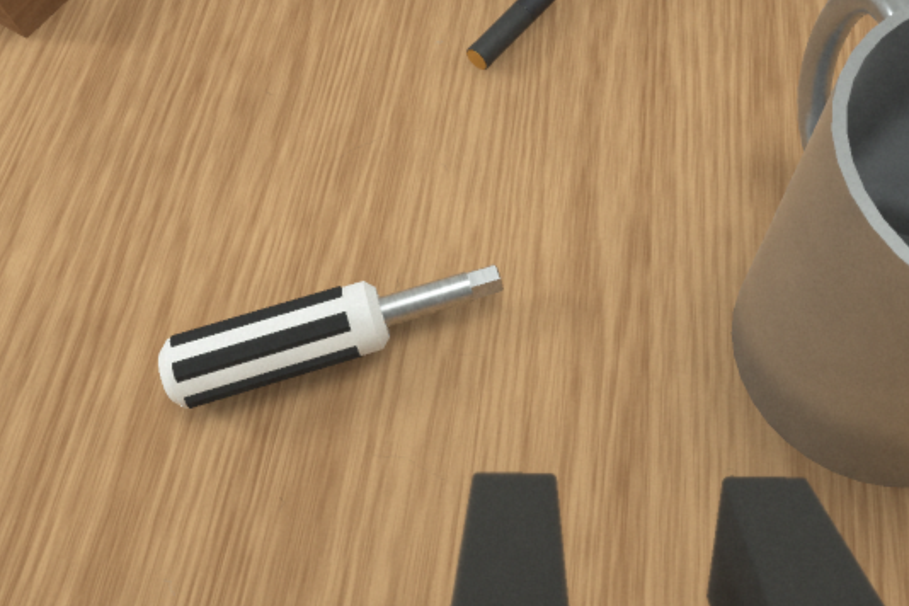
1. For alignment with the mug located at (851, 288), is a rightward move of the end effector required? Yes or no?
Yes
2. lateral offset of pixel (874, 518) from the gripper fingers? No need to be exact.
10 cm right
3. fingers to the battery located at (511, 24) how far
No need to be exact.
28 cm
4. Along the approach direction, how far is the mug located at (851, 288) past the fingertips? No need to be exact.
11 cm
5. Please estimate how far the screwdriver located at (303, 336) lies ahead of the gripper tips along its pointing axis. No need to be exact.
17 cm
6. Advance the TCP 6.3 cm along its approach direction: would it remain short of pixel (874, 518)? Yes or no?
Yes
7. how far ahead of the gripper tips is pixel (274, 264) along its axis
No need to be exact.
21 cm
